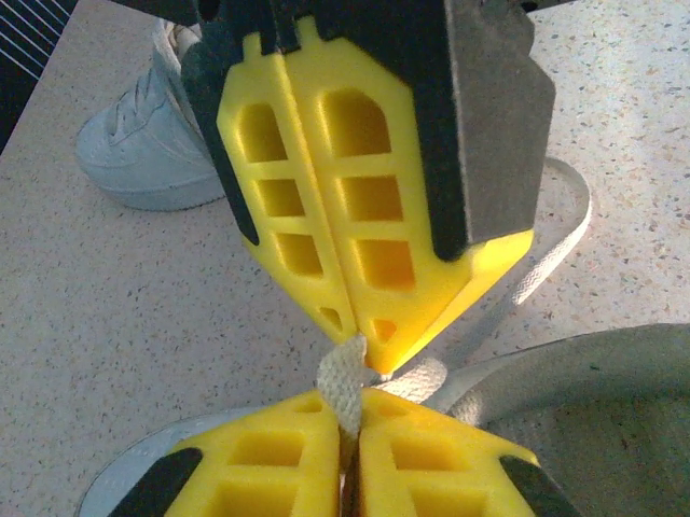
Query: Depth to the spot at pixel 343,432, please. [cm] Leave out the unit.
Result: 7.3
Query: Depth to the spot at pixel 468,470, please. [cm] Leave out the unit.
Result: 6.1
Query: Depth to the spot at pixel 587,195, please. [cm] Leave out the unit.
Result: 21.5
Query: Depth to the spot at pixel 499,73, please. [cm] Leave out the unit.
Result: 5.9
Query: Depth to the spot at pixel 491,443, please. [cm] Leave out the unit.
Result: 6.7
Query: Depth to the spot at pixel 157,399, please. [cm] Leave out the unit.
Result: 25.7
